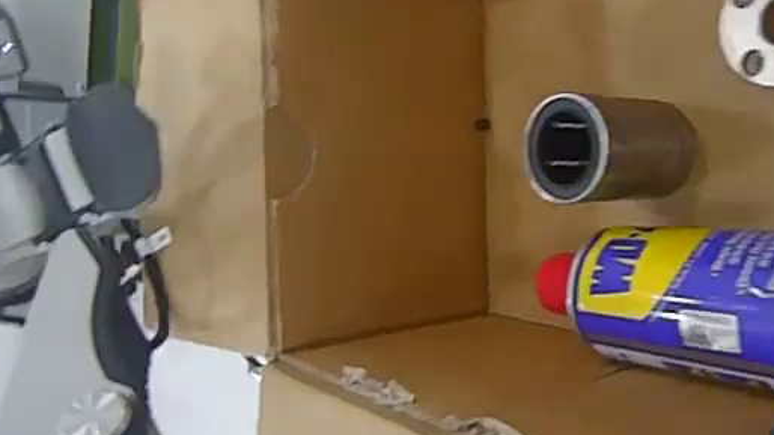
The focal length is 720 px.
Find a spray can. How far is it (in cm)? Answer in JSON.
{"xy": [682, 300], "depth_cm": 29.5}
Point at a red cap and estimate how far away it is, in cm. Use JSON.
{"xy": [556, 273], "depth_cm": 36.9}
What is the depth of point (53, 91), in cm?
200.7
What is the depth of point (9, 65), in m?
0.367
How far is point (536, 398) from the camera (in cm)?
29.8
